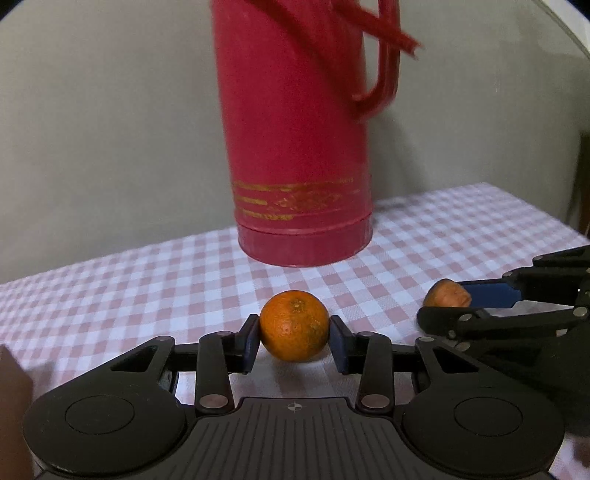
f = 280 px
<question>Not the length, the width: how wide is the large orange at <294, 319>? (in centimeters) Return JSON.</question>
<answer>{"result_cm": 3.5}</answer>
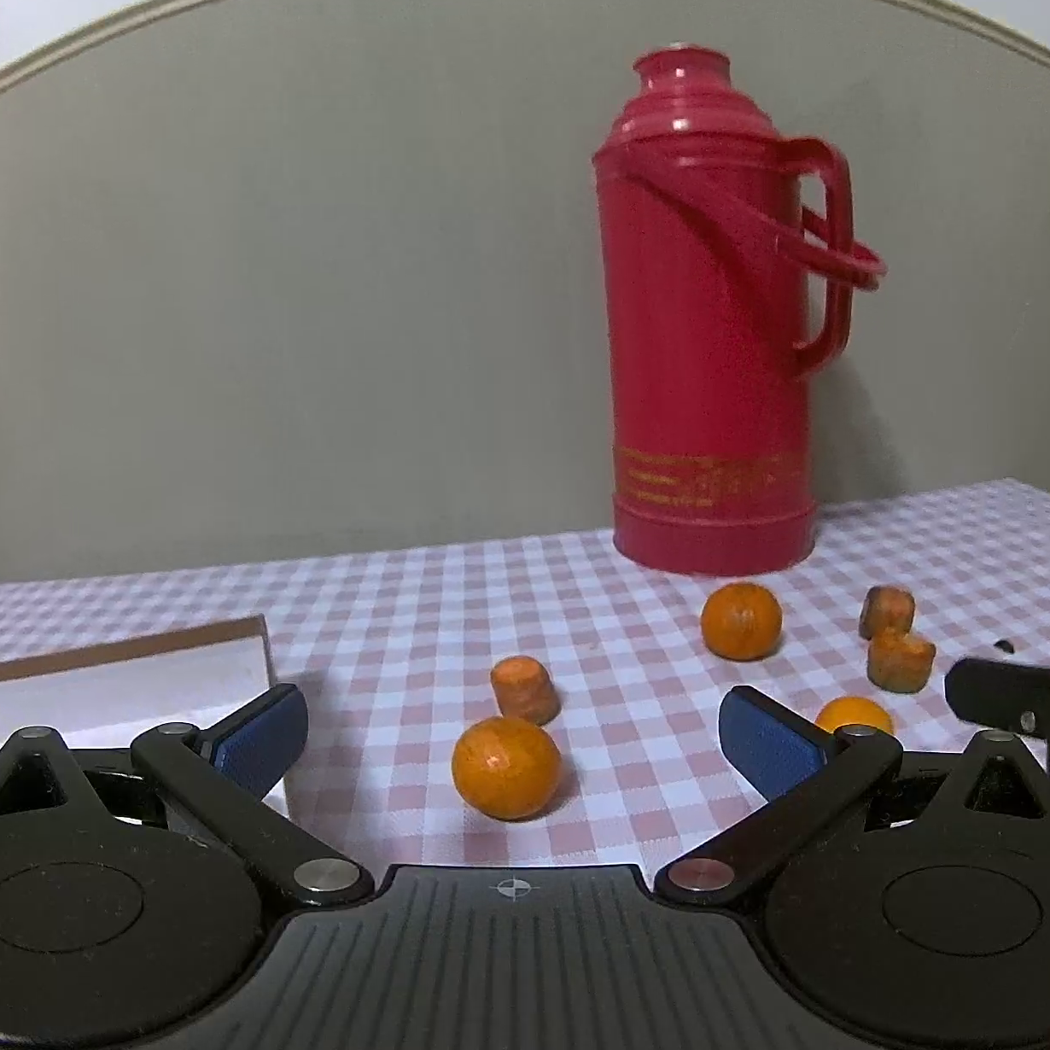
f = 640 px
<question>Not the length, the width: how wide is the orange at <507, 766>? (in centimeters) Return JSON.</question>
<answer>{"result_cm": 3.8}</answer>
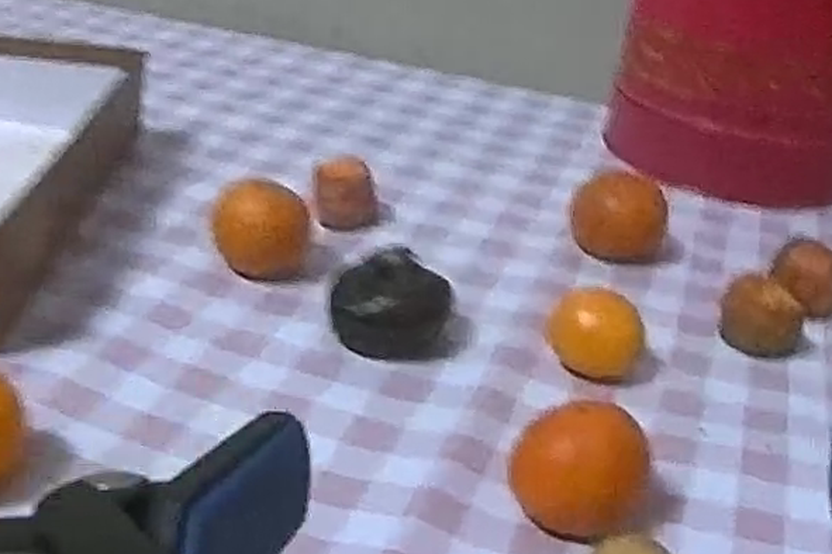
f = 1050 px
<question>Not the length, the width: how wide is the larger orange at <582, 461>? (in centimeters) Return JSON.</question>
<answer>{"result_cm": 3.8}</answer>
